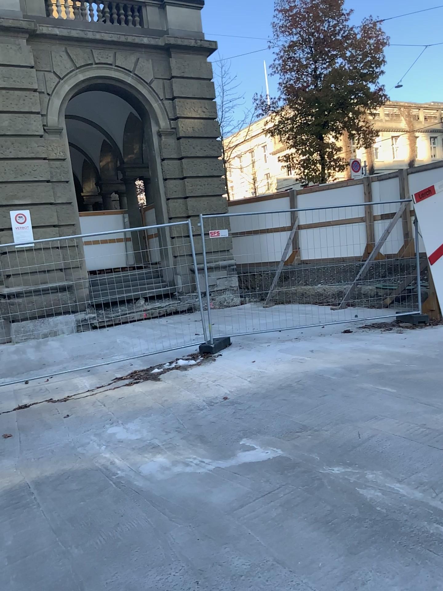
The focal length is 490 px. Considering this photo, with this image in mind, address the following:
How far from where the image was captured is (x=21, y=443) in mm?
4340

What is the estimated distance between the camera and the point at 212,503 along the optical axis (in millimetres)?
2936

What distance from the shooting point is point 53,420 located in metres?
4.83

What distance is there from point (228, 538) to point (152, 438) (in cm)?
165

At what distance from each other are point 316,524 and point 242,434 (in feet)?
4.56

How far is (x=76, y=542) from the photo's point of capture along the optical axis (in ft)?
8.95

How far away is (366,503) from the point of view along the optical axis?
2.70 meters

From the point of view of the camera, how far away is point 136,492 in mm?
3227

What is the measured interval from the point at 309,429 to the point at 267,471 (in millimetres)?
692

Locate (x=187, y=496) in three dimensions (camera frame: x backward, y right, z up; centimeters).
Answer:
(-307, -21, -130)

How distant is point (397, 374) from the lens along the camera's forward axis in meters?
4.73

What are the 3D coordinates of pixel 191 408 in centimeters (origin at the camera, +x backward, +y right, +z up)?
(-468, -28, -114)

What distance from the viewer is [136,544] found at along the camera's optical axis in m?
2.61

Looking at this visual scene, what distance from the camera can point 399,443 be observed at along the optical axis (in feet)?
11.0

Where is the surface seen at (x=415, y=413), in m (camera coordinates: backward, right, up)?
(-3.82, 1.52, -0.97)
